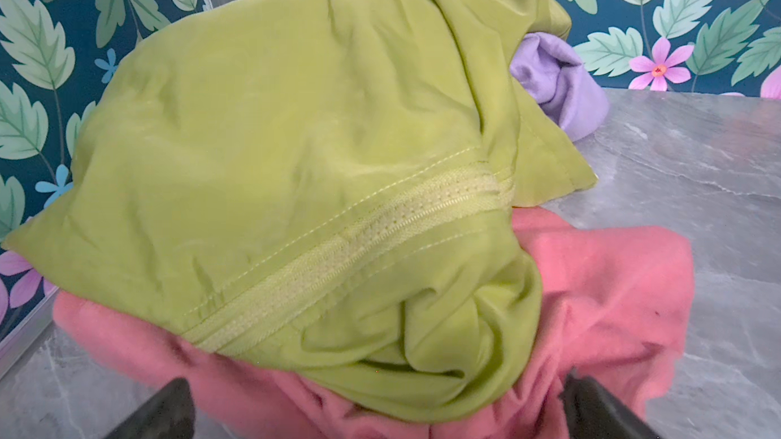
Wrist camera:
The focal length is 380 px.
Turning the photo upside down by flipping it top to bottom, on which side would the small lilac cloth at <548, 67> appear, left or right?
right
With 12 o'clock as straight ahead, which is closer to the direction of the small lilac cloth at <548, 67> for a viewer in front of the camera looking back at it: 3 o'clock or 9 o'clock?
9 o'clock
